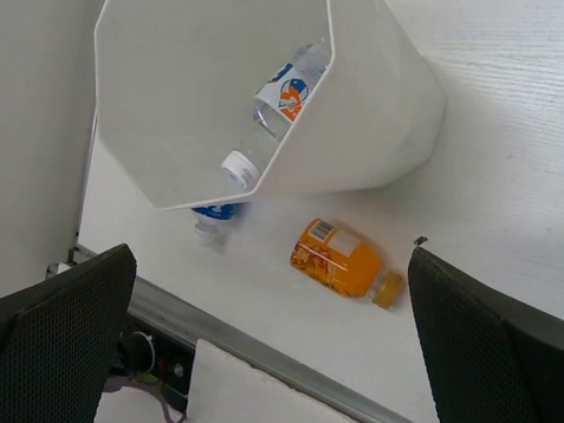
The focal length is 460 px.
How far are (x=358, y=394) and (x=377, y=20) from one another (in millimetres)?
411

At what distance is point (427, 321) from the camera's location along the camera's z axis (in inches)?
5.05

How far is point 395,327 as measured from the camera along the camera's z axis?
50.9 cm

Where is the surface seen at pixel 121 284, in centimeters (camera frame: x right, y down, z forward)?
(-4.8, 2.2, 14.0)

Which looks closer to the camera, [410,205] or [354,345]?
[410,205]

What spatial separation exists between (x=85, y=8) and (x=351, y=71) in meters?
0.794

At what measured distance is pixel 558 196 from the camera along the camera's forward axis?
41.6 centimetres

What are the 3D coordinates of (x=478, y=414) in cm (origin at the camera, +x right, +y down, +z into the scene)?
(4.0, 4.1, 9.4)

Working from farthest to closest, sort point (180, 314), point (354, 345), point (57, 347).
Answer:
point (180, 314) > point (354, 345) > point (57, 347)

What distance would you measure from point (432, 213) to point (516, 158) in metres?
0.098

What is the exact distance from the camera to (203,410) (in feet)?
2.219

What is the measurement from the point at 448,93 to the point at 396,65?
167 mm

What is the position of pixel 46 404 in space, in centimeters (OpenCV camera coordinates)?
(-4.9, 4.1, 9.8)

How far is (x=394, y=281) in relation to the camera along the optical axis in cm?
48.3

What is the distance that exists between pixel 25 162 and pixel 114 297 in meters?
0.839

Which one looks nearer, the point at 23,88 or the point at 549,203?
the point at 549,203

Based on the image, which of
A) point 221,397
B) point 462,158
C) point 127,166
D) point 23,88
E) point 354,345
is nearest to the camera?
point 127,166

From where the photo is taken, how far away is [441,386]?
4.60 inches

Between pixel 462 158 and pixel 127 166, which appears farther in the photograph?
pixel 462 158

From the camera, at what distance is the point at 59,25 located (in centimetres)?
83.6

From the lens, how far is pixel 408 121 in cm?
37.7

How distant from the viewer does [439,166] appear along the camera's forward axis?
482mm

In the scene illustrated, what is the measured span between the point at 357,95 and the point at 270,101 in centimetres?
10.6
